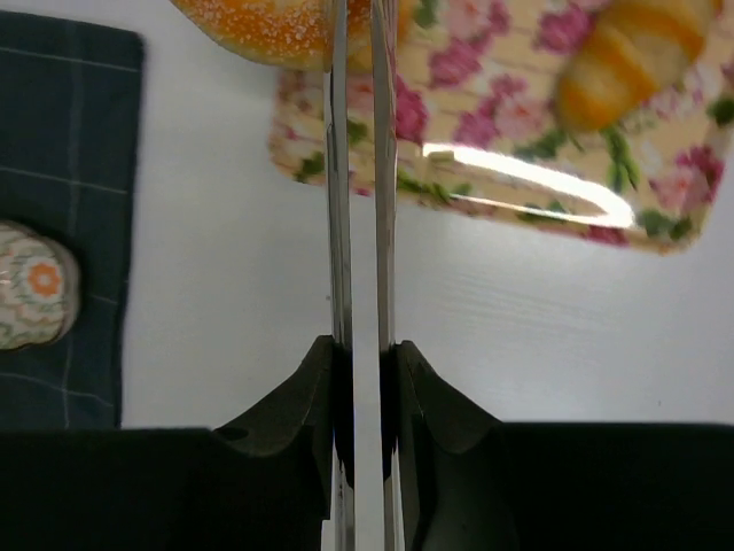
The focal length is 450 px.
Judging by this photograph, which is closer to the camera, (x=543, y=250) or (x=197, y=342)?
(x=543, y=250)

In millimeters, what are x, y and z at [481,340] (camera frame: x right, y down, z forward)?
(79, 44, 339)

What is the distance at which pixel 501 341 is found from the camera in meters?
0.34

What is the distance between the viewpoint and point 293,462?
0.152 ft

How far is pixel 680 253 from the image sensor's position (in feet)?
1.02

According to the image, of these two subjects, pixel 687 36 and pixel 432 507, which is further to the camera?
pixel 687 36

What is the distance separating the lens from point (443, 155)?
12.34 inches

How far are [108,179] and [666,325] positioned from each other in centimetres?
42.9

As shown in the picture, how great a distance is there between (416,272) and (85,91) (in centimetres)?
27.9

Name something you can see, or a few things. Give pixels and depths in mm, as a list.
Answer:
- floral tray (482, 138): 308 mm
- ridged roll (637, 52): 259 mm

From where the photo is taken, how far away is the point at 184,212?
0.34m

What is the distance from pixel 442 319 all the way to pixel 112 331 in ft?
0.87

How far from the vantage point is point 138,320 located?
36.5 cm

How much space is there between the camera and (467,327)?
338mm

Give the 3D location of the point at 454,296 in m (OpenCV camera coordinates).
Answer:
(0.059, 0.011, 0.334)

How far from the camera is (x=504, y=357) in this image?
1.115 ft

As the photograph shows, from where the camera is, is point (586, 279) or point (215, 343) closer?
point (586, 279)

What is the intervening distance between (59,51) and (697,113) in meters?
0.45
